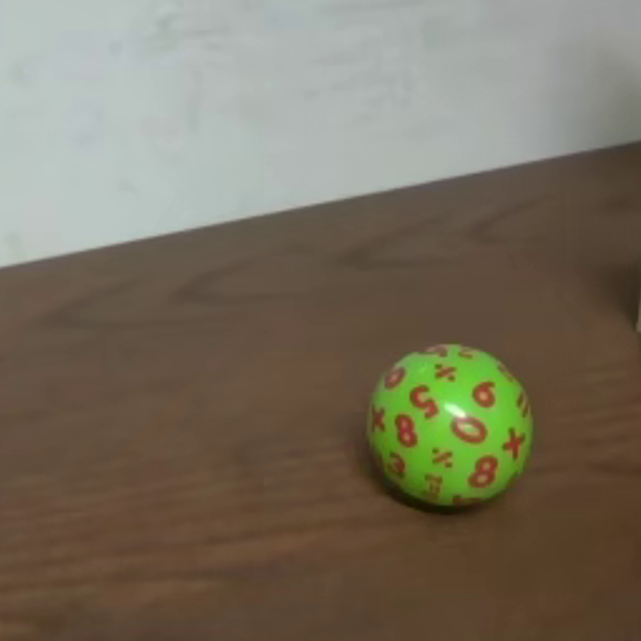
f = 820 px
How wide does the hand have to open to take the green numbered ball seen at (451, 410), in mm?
63 mm
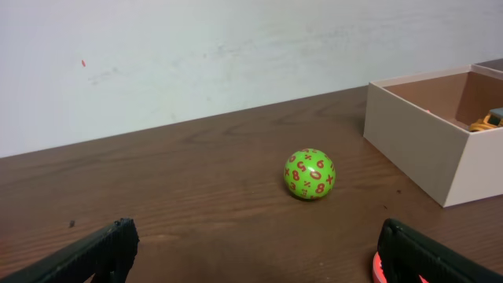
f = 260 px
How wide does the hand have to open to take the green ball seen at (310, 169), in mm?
63 mm
